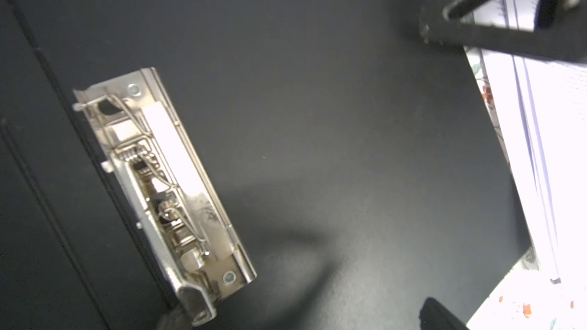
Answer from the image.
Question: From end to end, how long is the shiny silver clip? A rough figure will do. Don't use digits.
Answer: ninety-six millimetres

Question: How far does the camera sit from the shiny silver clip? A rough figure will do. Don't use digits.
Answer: ninety-six millimetres

